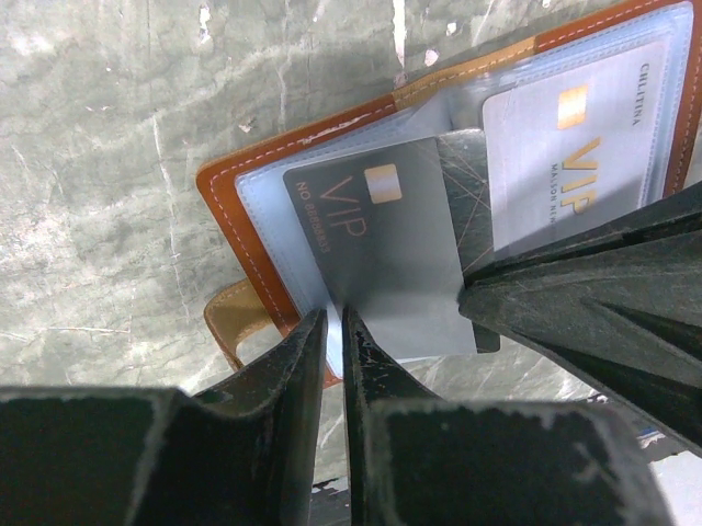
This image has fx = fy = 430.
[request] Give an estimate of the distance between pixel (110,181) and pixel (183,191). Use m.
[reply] 0.018 m.
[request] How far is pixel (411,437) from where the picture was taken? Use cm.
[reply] 3.2 cm.
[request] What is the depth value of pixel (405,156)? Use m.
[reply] 0.118 m.
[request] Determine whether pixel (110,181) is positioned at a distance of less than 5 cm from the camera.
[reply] No.
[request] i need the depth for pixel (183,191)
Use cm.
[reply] 11.8 cm.
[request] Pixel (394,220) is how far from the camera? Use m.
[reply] 0.128 m.
